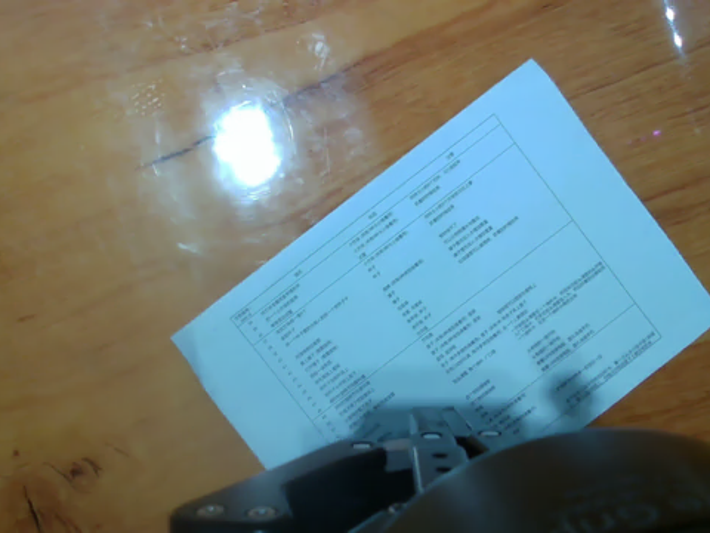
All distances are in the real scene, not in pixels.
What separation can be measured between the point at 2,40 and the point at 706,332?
1.609 ft

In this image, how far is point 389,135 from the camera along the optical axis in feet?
1.426

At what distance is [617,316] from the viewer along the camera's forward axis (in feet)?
1.470

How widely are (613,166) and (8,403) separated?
0.418 meters

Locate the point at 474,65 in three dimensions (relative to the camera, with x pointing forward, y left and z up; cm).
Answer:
(43.8, -7.7, 12.9)

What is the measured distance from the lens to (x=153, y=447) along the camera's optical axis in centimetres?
42.6

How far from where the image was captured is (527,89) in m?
0.441

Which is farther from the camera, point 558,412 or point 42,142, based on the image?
point 558,412

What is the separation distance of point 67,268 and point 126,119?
0.102 meters

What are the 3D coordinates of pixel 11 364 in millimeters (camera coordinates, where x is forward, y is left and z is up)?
(417, 219, -63)

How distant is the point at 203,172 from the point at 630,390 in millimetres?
312

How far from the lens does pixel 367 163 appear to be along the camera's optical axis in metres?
0.434

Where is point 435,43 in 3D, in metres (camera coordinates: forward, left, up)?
(0.436, -0.052, 0.143)

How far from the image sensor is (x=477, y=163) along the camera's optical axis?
43.9 centimetres

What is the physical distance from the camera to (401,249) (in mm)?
436

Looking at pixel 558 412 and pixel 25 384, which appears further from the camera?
pixel 558 412

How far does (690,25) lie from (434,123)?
179 mm

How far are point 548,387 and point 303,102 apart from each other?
243 mm

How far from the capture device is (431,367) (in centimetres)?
43.8

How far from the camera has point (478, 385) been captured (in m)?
0.441
